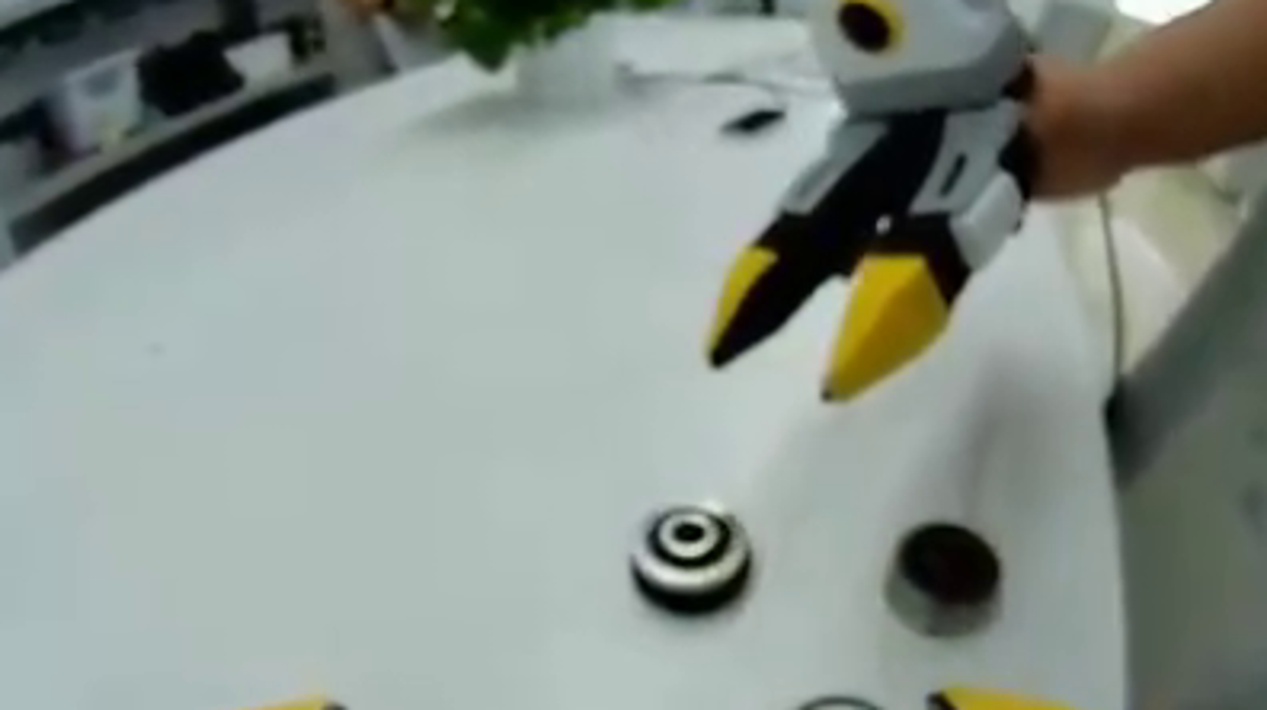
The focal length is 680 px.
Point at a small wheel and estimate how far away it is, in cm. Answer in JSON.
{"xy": [689, 564], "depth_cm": 22.6}
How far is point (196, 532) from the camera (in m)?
0.27
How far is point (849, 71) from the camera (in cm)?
23.9
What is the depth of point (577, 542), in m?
0.26
